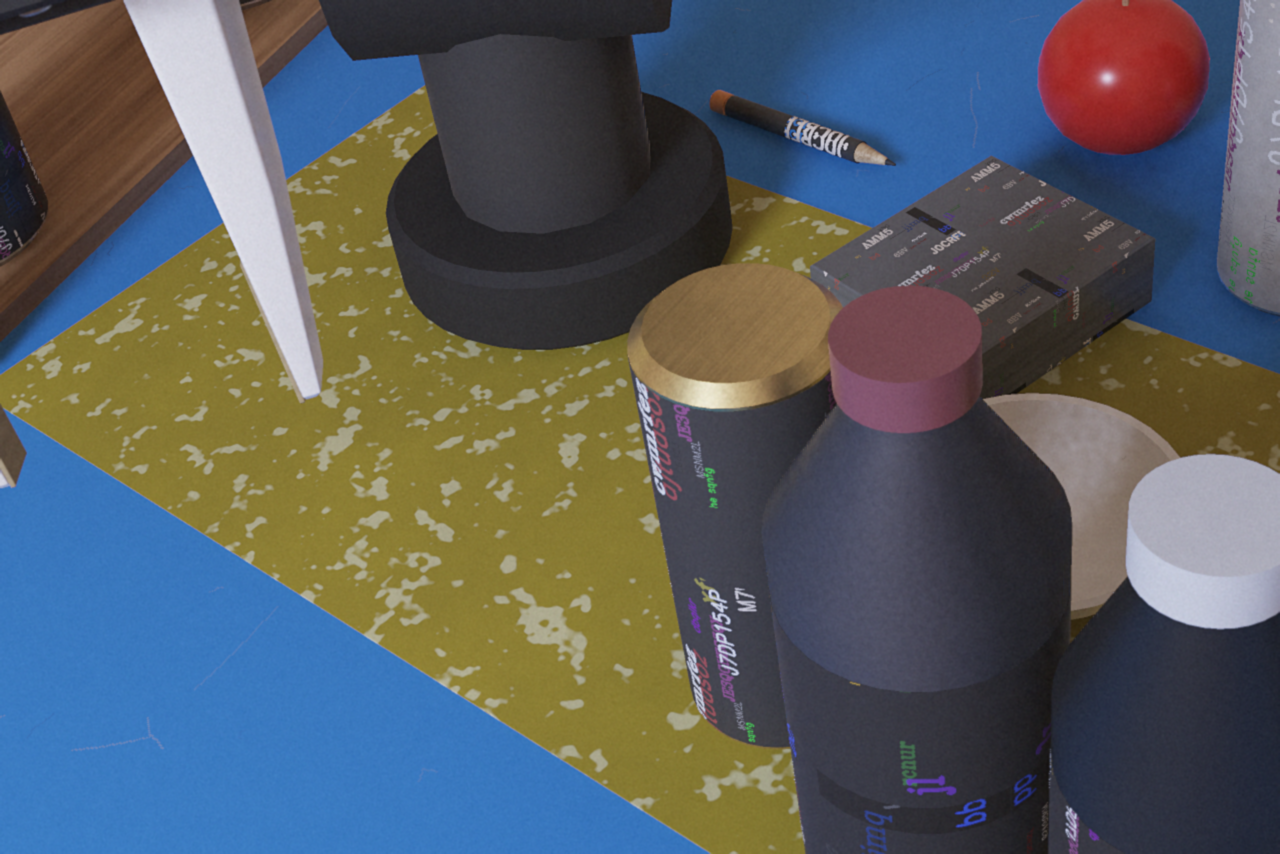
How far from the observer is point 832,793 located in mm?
418

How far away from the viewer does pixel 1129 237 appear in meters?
0.602

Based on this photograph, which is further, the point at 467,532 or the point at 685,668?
the point at 467,532

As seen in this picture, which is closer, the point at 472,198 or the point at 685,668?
the point at 685,668

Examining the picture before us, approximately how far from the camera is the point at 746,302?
17.10 inches

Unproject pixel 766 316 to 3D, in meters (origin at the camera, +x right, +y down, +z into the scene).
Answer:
(0.030, -0.026, 0.429)

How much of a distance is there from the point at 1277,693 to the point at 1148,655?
2.3cm

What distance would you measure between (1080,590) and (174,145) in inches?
17.37

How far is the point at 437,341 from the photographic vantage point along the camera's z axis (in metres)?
0.659

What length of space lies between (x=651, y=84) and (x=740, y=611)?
0.367m

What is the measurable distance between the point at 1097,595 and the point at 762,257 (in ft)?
0.674

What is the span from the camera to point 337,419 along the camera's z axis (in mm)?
634

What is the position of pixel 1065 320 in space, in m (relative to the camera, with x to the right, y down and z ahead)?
(0.139, -0.035, 0.591)

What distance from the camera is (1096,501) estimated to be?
547mm

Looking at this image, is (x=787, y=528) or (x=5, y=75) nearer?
(x=787, y=528)

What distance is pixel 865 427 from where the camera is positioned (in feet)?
1.184

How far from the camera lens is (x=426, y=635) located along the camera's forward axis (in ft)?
1.811
